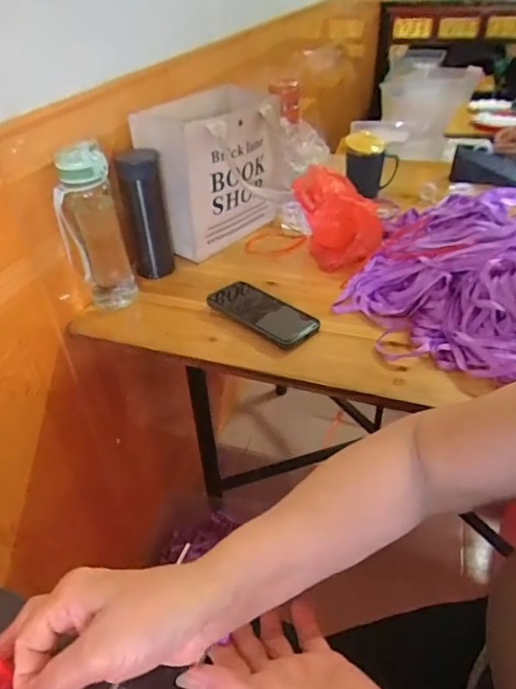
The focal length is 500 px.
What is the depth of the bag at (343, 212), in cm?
81.9
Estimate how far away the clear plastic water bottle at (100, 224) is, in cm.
70.5
